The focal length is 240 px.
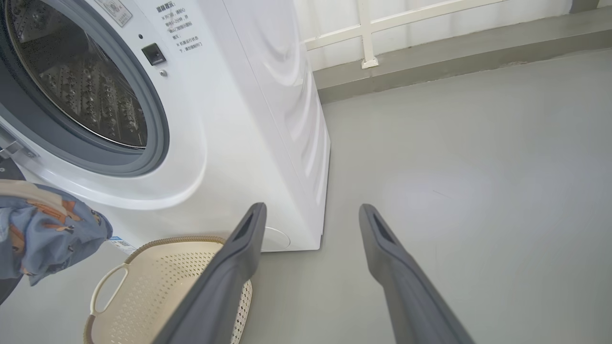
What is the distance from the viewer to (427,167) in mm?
598

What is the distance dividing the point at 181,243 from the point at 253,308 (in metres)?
0.208

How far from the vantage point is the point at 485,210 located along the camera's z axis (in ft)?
1.538

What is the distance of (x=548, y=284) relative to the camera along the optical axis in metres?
0.347

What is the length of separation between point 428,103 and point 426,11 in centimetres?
38.2

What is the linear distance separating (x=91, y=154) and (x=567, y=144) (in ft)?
3.330

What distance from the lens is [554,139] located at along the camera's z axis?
0.535 metres

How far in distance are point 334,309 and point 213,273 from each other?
428 millimetres

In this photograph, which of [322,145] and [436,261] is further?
[322,145]

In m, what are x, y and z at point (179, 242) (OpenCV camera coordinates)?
(-0.273, 0.157, 0.508)

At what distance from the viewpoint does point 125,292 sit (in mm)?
472

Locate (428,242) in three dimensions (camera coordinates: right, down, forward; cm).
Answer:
(24.3, 14.2, 45.9)

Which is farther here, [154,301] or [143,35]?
[154,301]

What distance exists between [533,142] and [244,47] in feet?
2.253

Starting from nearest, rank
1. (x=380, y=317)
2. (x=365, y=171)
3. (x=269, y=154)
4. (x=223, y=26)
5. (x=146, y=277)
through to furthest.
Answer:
(x=223, y=26) < (x=269, y=154) < (x=380, y=317) < (x=146, y=277) < (x=365, y=171)

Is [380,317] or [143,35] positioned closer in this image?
[143,35]

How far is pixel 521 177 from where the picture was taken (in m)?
0.494

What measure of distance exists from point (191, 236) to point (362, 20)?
0.948 m

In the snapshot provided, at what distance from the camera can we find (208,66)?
0.833 ft

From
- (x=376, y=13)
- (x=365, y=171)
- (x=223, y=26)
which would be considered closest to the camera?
(x=223, y=26)

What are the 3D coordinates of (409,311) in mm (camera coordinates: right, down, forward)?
(26, 36, 58)

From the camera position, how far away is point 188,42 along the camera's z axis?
0.240m

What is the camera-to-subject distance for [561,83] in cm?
66.7
